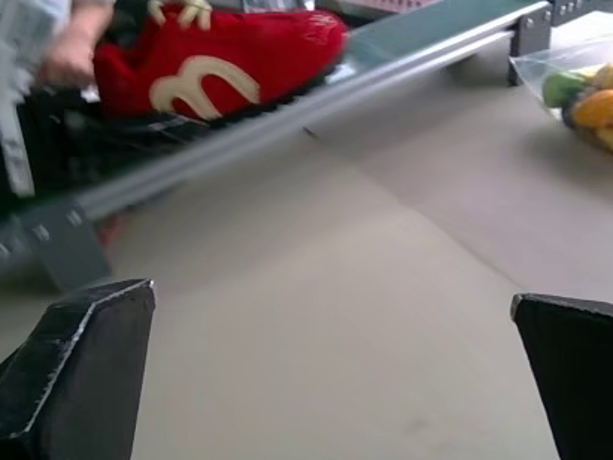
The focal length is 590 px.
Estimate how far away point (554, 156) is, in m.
0.478
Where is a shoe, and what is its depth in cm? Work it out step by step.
Location: (205, 63)
Edge pixels: (217, 122), (222, 11)
Size in pixels = √((222 - 217)² + (122 - 11)²) = 111 px
Real size ≈ 8.8 cm
Distance = focal length × real size / size in pixels = 590 × 8.8 / 111 = 46.8 cm
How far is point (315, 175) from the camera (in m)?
0.522
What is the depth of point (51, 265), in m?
0.408
